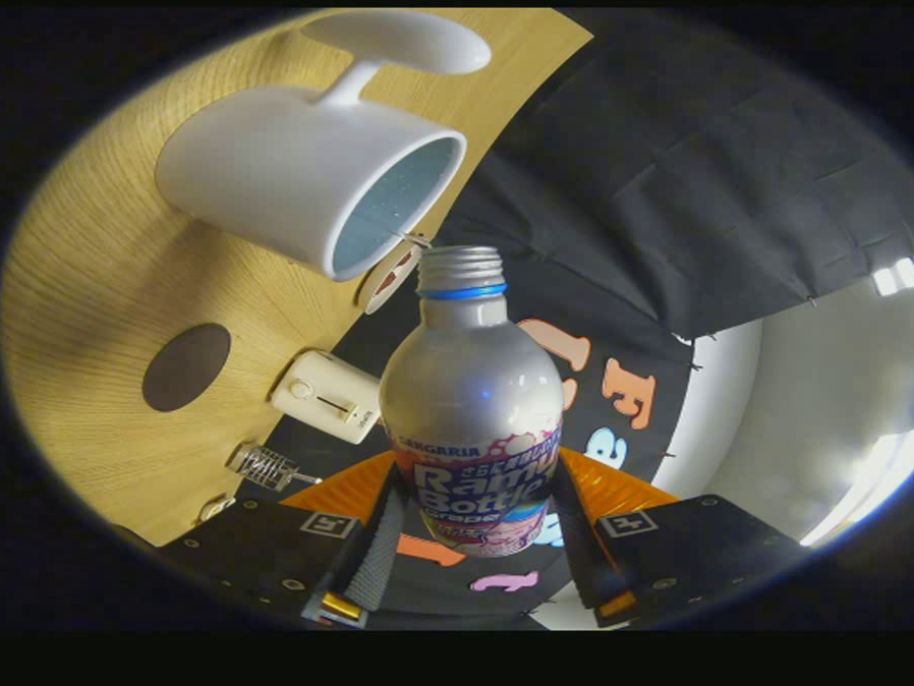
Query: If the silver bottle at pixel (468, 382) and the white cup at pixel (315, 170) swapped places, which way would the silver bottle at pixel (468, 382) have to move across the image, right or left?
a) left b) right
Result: a
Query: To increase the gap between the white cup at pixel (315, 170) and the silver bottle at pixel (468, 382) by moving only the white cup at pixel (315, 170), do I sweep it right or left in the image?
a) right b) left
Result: b
